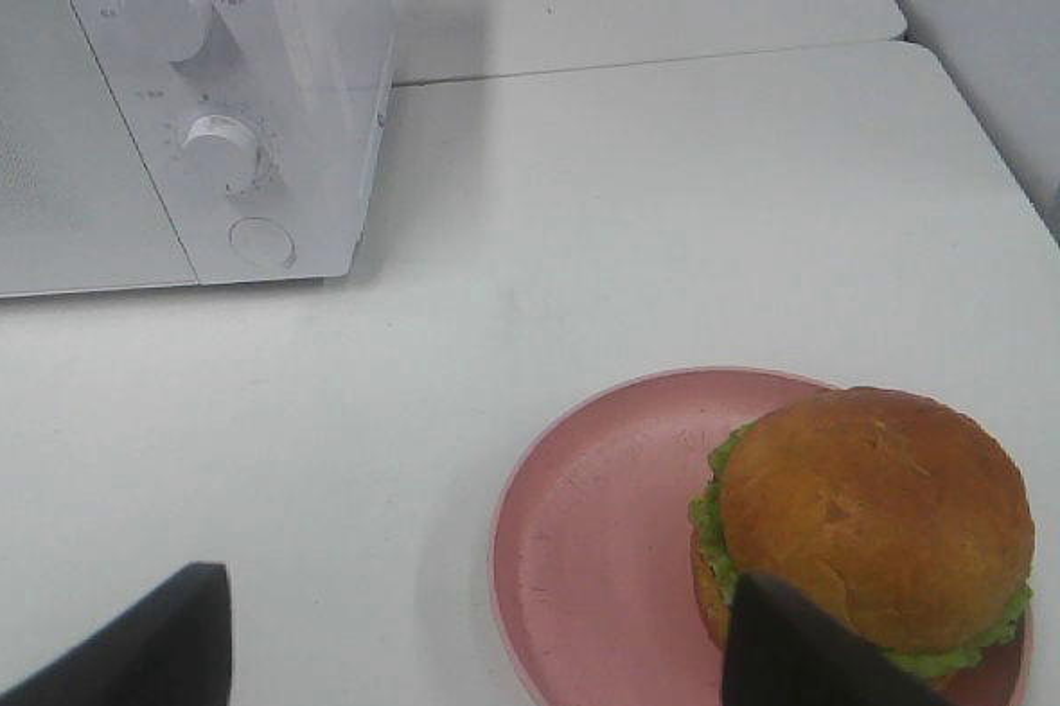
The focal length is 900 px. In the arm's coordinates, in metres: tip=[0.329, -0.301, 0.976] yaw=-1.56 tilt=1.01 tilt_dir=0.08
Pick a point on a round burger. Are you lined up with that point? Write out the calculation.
Round burger: pixel (872, 521)
Spot straight below the gripper: below the picture
Gap right in the picture: about 0.109 m
Gap up in the picture: about 0.091 m
Picture right, in the arm's axes = (cos(yaw), sin(yaw)) = (cos(-1.56), sin(-1.56)) = (0.011, -1.000)
Picture up, in the arm's axes = (-sin(yaw), cos(yaw)) = (1.000, 0.011)
Move = gap right * picture right + gap up * picture up = 0.109 * (0.011, -1.000) + 0.091 * (1.000, 0.011) = (0.092, -0.108) m
New position = tip + move = (0.329, -0.301) + (0.092, -0.108) = (0.421, -0.409) m
Distance to move = sqrt(0.092^2 + (-0.108)^2) = 0.142 m
Lined up (within 0.02 m)? 0.142 >= 0.02, so no
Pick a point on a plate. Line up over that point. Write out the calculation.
Plate: pixel (602, 557)
Spot straight below the gripper: below the picture
Gap right in the picture: about 0.030 m
Gap up in the picture: about 0.134 m
Picture right, in the arm's axes = (cos(yaw), sin(yaw)) = (cos(-1.56), sin(-1.56)) = (0.011, -1.000)
Picture up, in the arm's axes = (-sin(yaw), cos(yaw)) = (1.000, 0.011)
Move = gap right * picture right + gap up * picture up = 0.030 * (0.011, -1.000) + 0.134 * (1.000, 0.011) = (0.134, -0.029) m
New position = tip + move = (0.329, -0.301) + (0.134, -0.029) = (0.463, -0.330) m
Distance to move = sqrt(0.134^2 + (-0.029)^2) = 0.137 m
Lined up already (within 0.02 m)? 0.137 >= 0.02, so no
